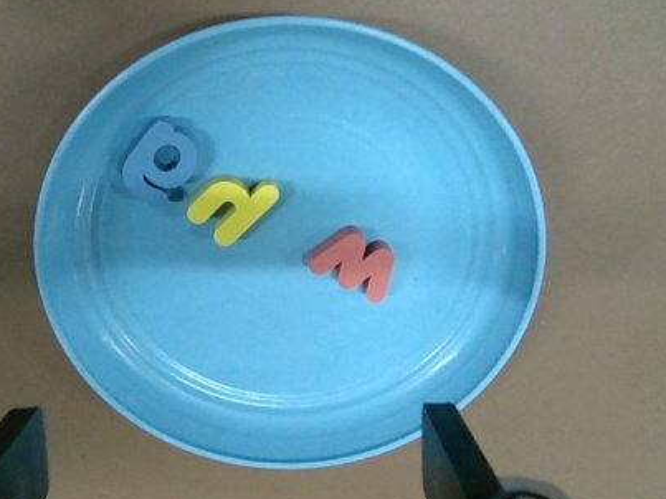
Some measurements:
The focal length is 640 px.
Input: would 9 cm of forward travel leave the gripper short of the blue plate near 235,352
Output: Yes
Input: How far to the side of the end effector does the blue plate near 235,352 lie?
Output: For the blue plate near 235,352: 0.7 cm left.
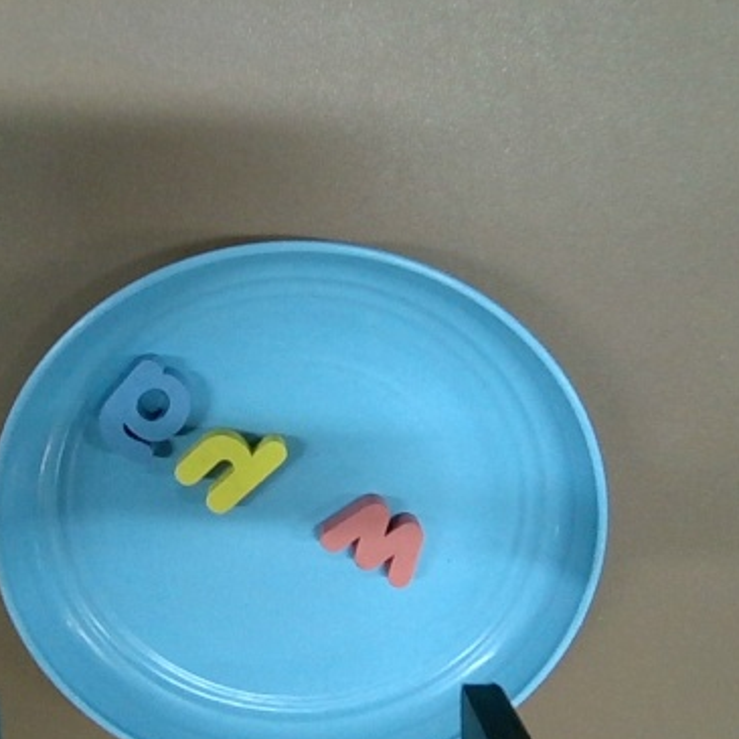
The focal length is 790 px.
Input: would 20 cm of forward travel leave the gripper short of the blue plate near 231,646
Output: No
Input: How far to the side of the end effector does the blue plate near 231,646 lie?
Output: For the blue plate near 231,646: 0.7 cm left.
